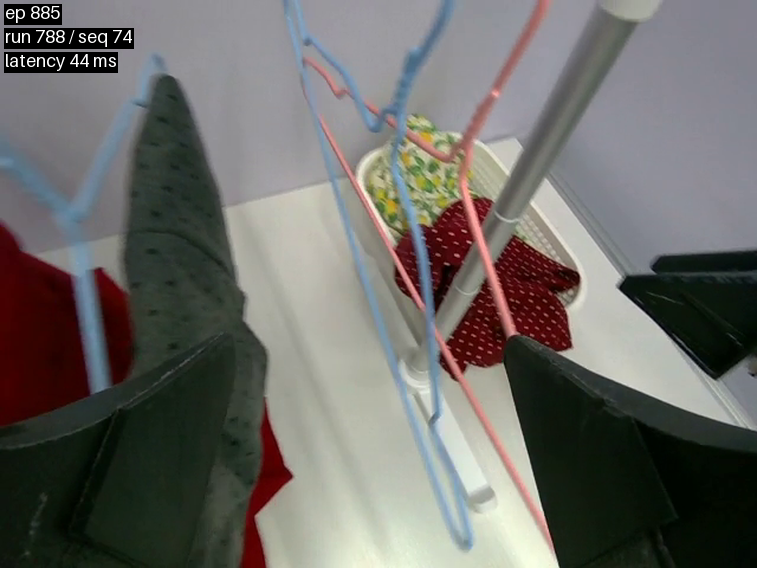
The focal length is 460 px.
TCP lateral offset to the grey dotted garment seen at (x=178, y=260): left by 12.4 cm
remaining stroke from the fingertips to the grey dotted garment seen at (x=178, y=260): 11.4 cm
